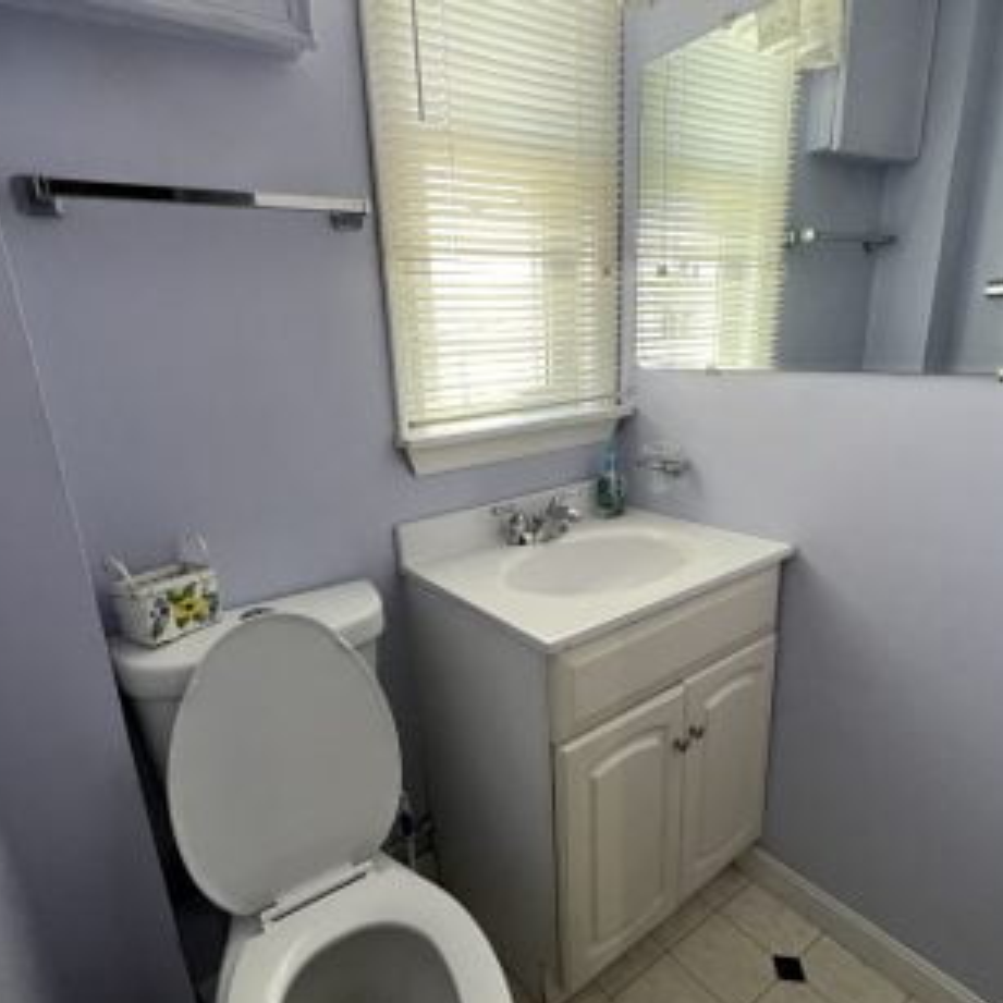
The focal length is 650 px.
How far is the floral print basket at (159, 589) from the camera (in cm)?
109.8
